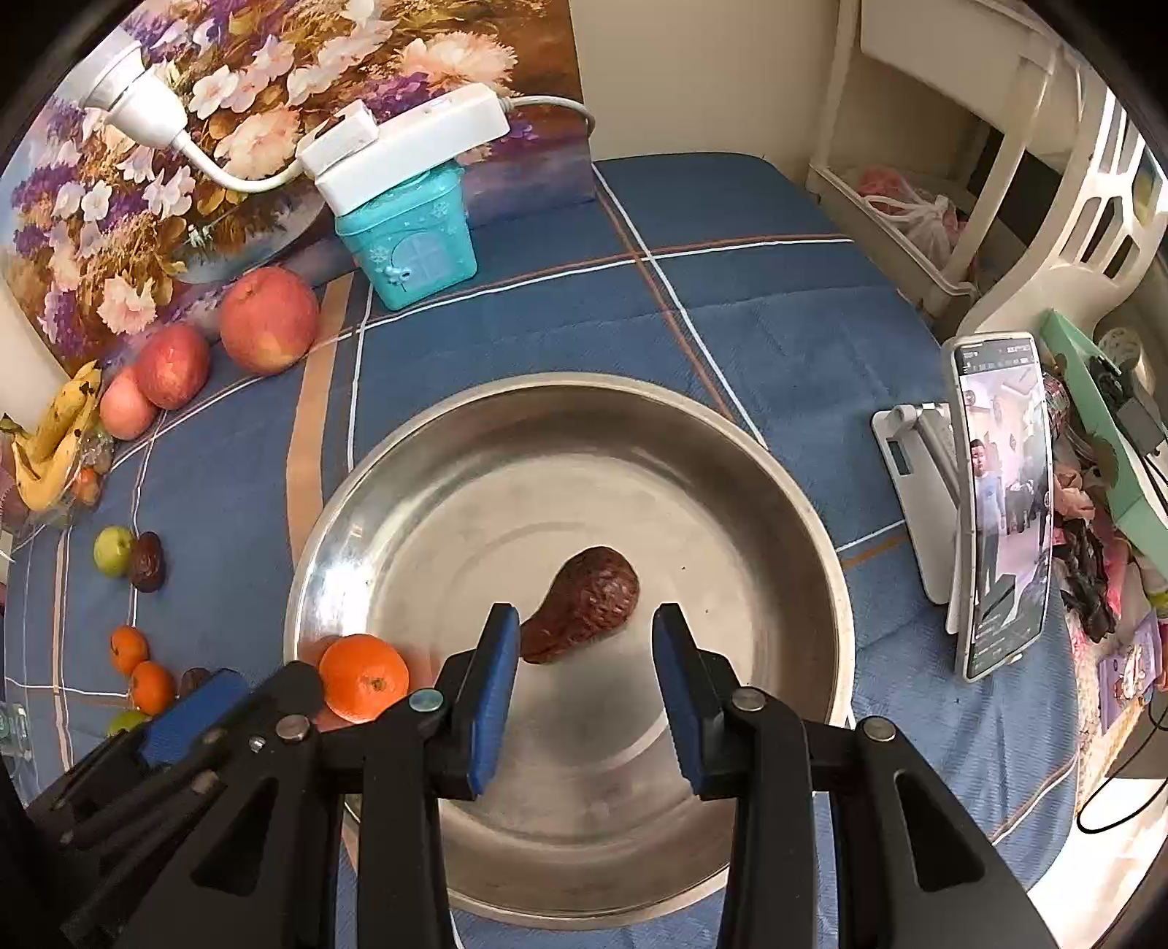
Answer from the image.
### Drawing a vertical divider line midway between the date and the tangerine at (363, 677), which side of it is the tangerine at (363, 677) on, right or left?
left

### If the tangerine at (363, 677) tows the date behind it, which way is the pair heading in the image, left or right?
left

